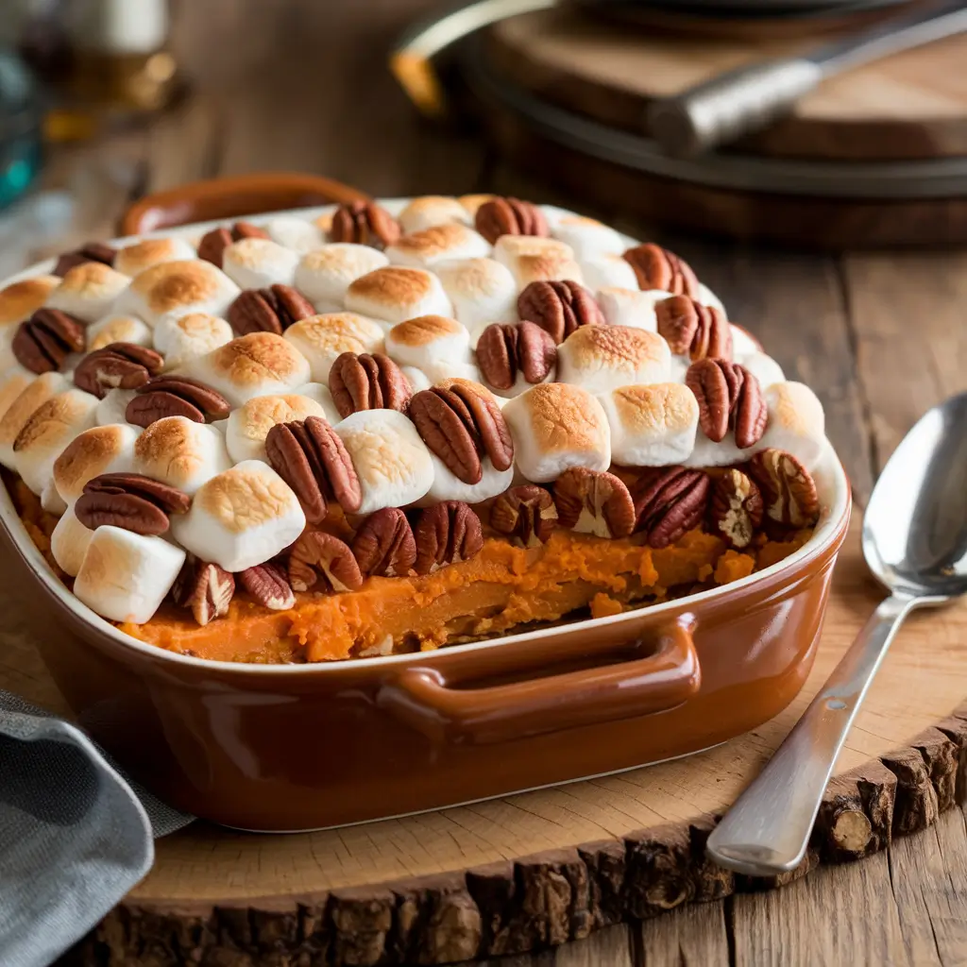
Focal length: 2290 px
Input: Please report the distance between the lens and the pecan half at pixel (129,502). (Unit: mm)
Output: 571
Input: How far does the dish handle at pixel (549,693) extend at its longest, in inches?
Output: 3.0
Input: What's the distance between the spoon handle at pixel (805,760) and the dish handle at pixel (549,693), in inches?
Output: 3.2
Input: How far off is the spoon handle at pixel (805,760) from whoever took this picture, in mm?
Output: 594
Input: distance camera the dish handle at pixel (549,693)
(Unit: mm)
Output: 554
